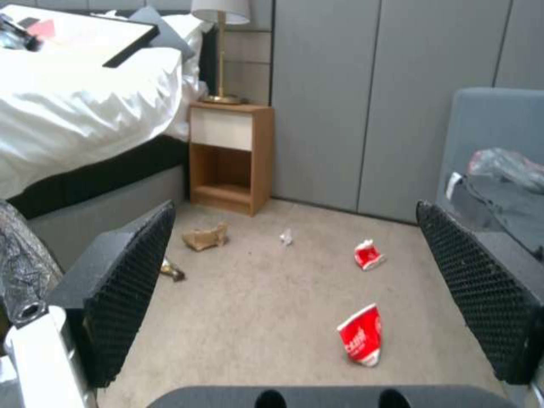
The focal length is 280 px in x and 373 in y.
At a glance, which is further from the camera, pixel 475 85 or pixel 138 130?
pixel 475 85

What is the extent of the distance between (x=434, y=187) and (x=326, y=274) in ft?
2.614

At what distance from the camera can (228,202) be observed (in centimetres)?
145.7

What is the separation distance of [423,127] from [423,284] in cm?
65.9

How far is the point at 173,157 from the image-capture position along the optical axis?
52.22 inches

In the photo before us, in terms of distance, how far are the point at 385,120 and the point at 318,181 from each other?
0.429 meters

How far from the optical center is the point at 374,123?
143.2 centimetres

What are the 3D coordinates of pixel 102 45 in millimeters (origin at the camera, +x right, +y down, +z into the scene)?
(-699, -489, 1109)

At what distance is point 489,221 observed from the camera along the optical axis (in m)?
0.749

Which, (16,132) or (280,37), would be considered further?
(280,37)

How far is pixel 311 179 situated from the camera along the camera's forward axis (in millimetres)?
1596

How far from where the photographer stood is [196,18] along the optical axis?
143.7cm

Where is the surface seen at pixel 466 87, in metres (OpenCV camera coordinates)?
(0.917, -0.415, 1.279)

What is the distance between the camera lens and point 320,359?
0.684 meters

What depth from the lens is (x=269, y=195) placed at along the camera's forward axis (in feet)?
5.412

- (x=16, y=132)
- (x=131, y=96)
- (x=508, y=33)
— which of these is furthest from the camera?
(x=508, y=33)

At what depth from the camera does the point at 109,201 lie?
39.16 inches

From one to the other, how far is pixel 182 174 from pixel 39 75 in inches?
28.16

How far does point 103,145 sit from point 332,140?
3.567 feet

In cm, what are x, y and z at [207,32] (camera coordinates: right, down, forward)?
(-35.6, -70.5, 148.7)

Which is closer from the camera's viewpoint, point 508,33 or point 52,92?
point 52,92

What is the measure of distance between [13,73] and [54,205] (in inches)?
11.55

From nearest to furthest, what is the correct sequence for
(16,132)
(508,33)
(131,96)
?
1. (16,132)
2. (131,96)
3. (508,33)
